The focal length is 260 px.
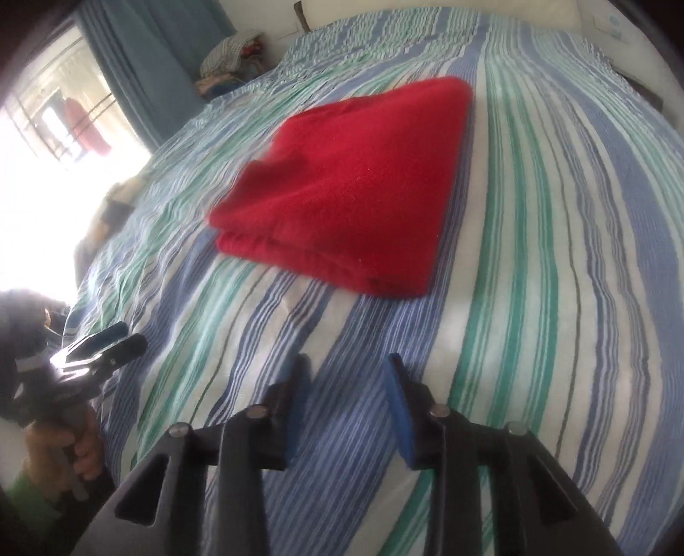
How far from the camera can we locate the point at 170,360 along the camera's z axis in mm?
167

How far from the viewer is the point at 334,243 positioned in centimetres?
14.9

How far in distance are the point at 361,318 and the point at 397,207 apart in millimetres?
67

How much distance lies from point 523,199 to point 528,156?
56mm

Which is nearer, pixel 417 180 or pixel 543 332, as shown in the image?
pixel 543 332

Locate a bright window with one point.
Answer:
[51,124]

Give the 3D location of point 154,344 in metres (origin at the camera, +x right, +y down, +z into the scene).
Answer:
(-0.167, 0.044, 0.183)

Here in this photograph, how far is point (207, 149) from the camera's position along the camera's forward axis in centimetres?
42.2

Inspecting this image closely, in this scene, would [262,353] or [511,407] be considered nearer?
[511,407]

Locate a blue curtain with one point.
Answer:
(141, 72)

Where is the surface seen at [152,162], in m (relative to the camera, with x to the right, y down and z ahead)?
(-0.744, -0.507, 0.716)

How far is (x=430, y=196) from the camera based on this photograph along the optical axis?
0.145 m

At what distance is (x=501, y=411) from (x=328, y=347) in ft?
0.297

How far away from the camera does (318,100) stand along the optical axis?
0.355m

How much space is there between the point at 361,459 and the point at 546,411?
8.7cm

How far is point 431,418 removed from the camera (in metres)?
0.074

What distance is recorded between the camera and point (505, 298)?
11.5 centimetres

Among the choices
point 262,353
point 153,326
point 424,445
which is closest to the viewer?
point 424,445

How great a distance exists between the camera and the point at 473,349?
0.110 m
